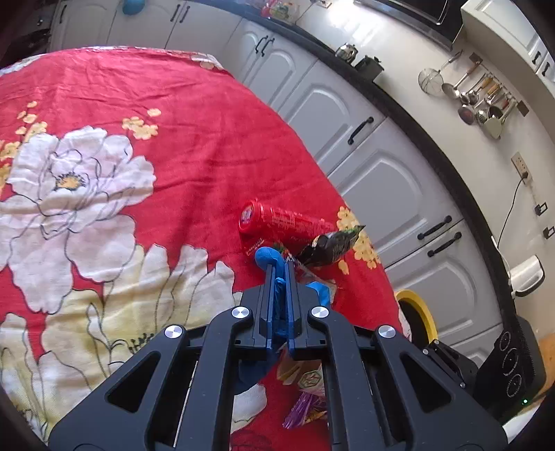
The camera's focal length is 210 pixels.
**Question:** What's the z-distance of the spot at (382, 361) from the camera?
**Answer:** 5.5 cm

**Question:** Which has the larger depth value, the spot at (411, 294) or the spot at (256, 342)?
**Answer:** The spot at (411, 294)

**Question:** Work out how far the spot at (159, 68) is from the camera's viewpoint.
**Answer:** 25.5 cm

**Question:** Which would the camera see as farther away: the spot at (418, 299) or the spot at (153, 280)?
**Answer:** The spot at (418, 299)

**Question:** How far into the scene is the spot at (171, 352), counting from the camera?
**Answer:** 5.5 cm

